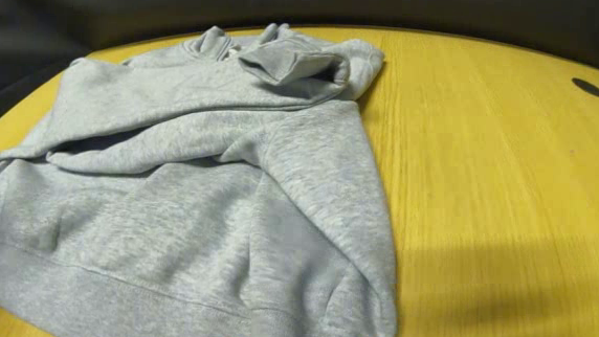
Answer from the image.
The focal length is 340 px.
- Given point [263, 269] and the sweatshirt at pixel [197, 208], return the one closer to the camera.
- Point [263, 269], I think.
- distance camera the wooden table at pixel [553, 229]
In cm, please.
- Looks like 18.2 centimeters.
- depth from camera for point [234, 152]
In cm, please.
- Maybe 23.7 centimeters.
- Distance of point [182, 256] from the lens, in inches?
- The depth is 7.2 inches.
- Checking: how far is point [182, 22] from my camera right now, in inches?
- Approximately 22.4 inches.
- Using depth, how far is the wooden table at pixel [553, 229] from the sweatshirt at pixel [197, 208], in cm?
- roughly 24.5 centimeters
